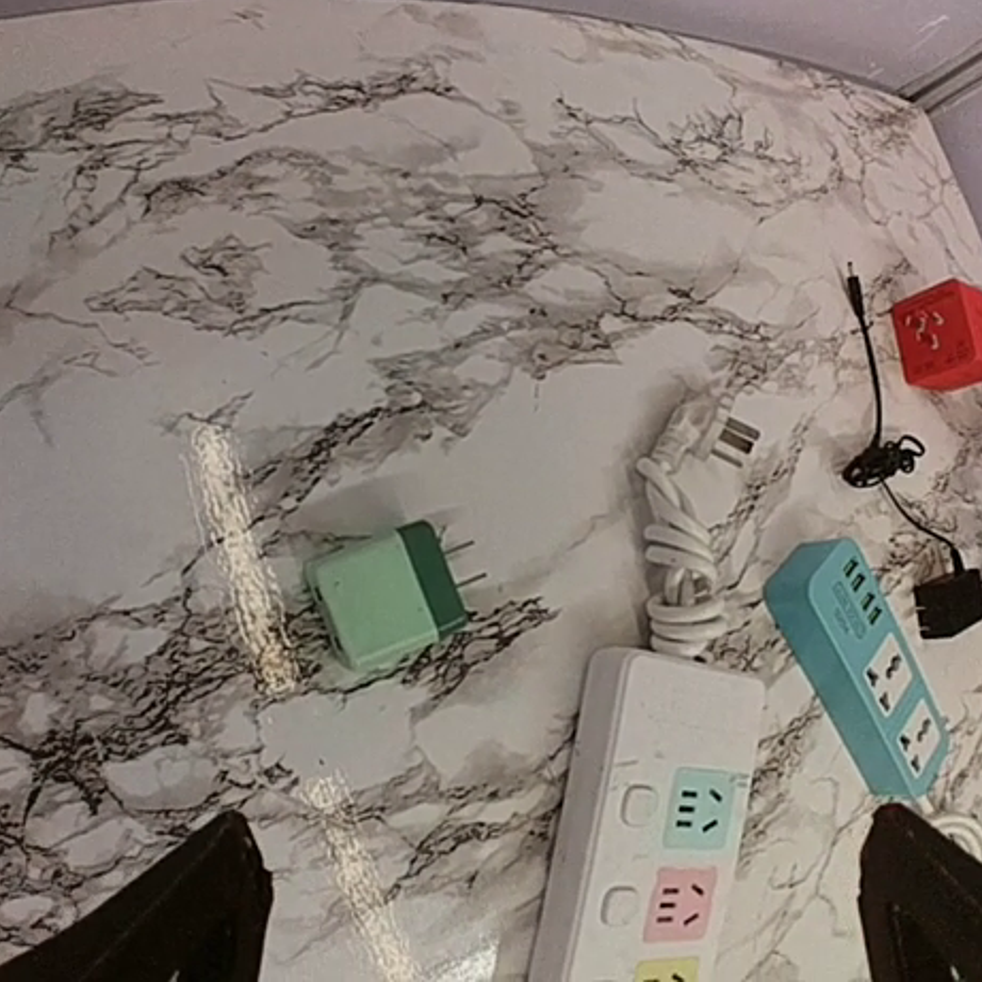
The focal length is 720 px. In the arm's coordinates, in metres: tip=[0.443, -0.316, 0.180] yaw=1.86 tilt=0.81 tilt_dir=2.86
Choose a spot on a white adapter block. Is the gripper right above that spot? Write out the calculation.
White adapter block: pixel (665, 742)
Spot straight below the gripper: (330, 732)
Offset right in the image ≈ 0.124 m
Offset up in the image ≈ -0.008 m
Image right, in the arm's axes = (cos(yaw), sin(yaw)) = (cos(1.86), sin(1.86)) = (-0.285, 0.958)
Image up, in the arm's axes = (-sin(yaw), cos(yaw)) = (-0.958, -0.285)
Move = offset right × image right + offset up × image up = 0.124 × (-0.285, 0.958) + (-0.008) × (-0.958, -0.285) = (-0.028, 0.121) m
New position = tip + move = (0.443, -0.316) + (-0.028, 0.121) = (0.415, -0.195) m
Distance to move = √((-0.028)² + 0.121²) = 0.124 m
Lined up (within 0.02 m)? 0.124 ≥ 0.02, so no
